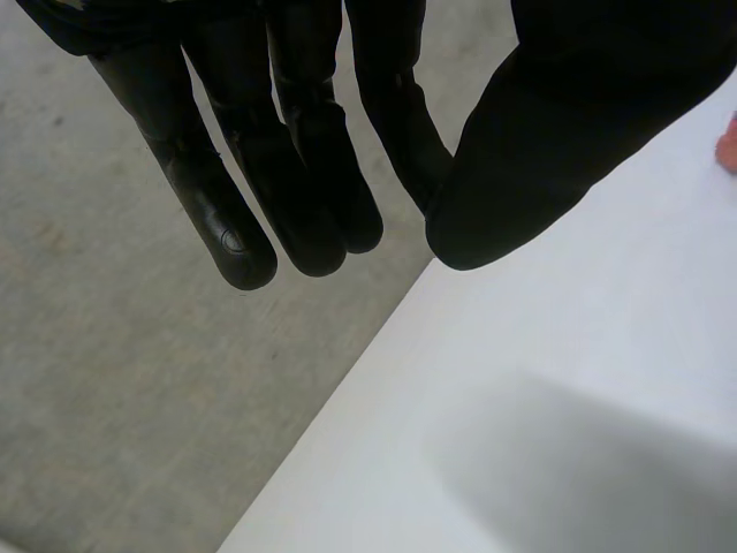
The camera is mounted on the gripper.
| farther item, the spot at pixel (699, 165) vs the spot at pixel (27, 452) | The spot at pixel (27, 452) |
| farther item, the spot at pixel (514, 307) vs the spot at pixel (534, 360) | The spot at pixel (514, 307) |
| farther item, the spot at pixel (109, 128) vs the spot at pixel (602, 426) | The spot at pixel (109, 128) |
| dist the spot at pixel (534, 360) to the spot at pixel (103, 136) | 56.1 cm |
